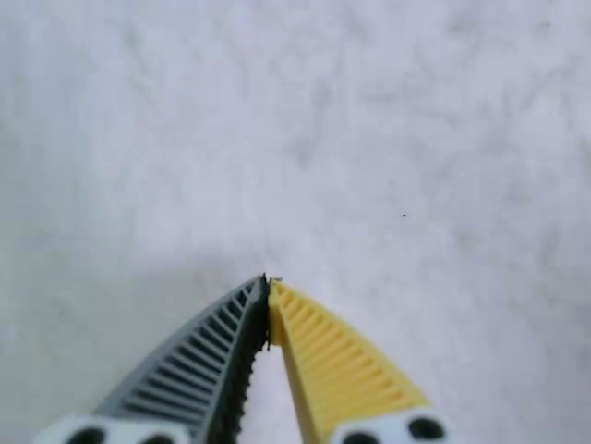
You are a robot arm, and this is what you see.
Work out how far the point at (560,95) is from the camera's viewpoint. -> 15.1 cm.
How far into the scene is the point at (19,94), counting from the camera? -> 15.3 cm.
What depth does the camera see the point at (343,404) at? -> 8.6 cm.
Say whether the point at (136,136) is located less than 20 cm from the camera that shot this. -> Yep.
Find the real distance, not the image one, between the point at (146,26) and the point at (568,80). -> 15.7 cm.
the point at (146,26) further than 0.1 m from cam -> Yep.
